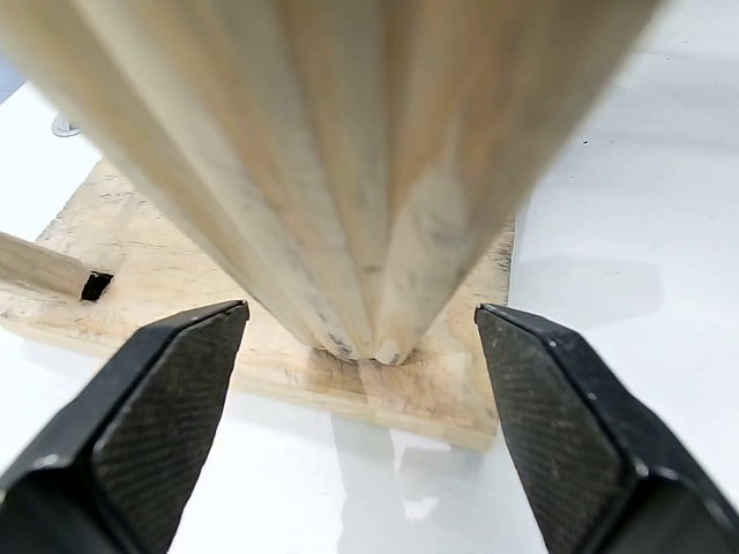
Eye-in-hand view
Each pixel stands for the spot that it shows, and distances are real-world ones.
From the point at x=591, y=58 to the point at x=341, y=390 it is 12.1 cm.
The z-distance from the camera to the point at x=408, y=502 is 11.9 cm.
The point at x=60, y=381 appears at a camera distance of 16.1 cm.
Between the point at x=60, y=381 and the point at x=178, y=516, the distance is 14.1 cm.
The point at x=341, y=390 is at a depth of 13.7 cm.
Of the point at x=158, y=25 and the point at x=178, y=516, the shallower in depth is the point at x=158, y=25.
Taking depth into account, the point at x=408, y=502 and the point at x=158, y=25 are 13.4 cm apart.
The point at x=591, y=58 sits 4.5 cm from the camera.
